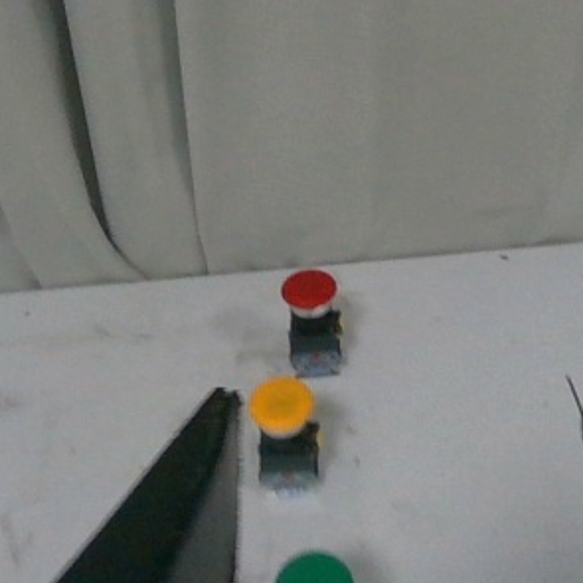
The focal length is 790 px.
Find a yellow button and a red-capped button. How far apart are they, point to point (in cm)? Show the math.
Yellow button: at (281, 406), depth ≈ 45.4 cm
Red-capped button: at (307, 289), depth ≈ 53.1 cm
Gap across the image ≈ 6.2 cm
Depth gap = 53.1 - 45.4 = 7.7 cm
Straight-line distance = sqrt(gap across the image^2 + depth gap^2) = sqrt(6.2^2 + 7.7^2) = 9.9 cm
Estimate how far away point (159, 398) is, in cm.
56.2
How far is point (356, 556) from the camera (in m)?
0.455
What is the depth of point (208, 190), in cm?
58.1
